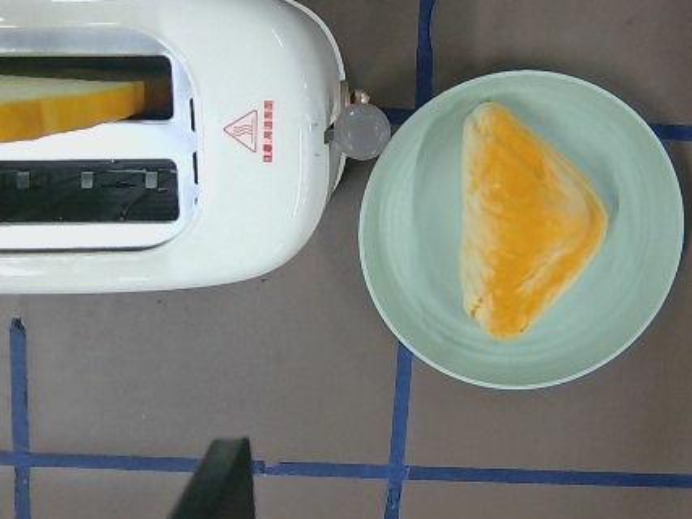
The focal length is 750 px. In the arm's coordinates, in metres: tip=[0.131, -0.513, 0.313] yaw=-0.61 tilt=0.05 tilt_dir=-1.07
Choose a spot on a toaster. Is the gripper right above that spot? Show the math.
Toaster: pixel (205, 190)
Where the gripper would land: (417, 215)
Gap right in the picture ≈ -0.093 m
Gap up in the picture ≈ 0.039 m
Picture right, in the arm's axes = (cos(yaw), sin(yaw)) = (cos(-0.61), sin(-0.61)) = (0.820, -0.573)
Picture up, in the arm's axes = (-sin(yaw), cos(yaw)) = (0.573, 0.820)
Move = gap right × picture right + gap up × picture up = -0.093 × (0.820, -0.573) + 0.039 × (0.573, 0.820) = (-0.054, 0.085) m
Goal = tip + move = (0.131, -0.513) + (-0.054, 0.085) = (0.077, -0.428) m
Distance to move = √((-0.054)² + 0.085²) = 0.101 m
Lined up (within 0.02 m)? 0.101 ≥ 0.02, so no
